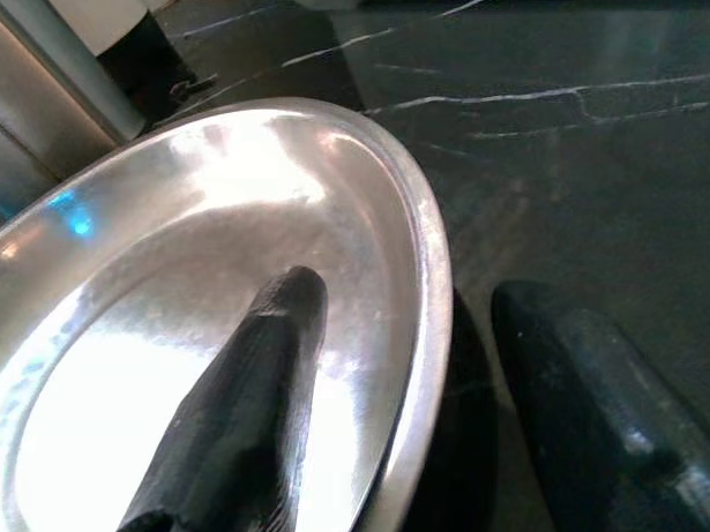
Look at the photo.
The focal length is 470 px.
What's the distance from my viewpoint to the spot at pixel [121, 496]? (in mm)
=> ~123 millimeters
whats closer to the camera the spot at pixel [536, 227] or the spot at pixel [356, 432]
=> the spot at pixel [356, 432]
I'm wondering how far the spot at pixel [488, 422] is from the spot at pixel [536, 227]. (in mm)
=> ~61 millimeters
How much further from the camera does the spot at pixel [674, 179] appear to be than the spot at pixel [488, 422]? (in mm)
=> ~29 millimeters
